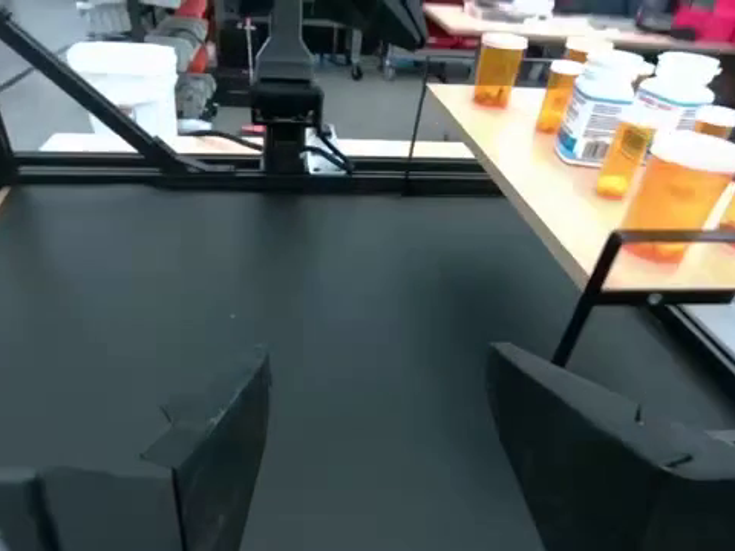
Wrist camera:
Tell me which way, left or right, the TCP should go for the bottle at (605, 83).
right
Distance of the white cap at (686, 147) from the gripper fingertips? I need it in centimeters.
27.1
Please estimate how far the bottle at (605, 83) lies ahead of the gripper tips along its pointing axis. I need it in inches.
12.2
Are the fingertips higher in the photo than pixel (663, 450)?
yes
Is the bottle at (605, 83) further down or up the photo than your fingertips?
up
